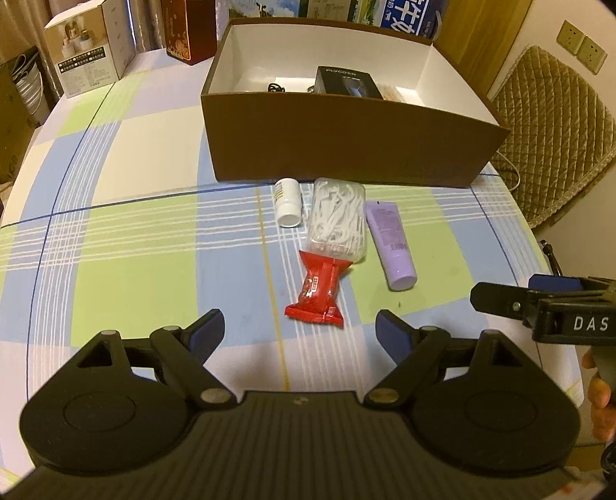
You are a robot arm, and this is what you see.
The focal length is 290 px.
sensor-to-brown open box at (346, 142) distance (centimeters) = 28
farther object (the small white bottle at (287, 202) | the dark red box at (189, 30)) = dark red box
the black carton at (346, 82) depth (centimeters) = 34
depth to the spot at (108, 71) (centimeters) = 39
sensor-to-purple tube at (391, 240) distance (centimeters) = 28
depth reading for the red packet at (317, 289) (centimeters) = 24
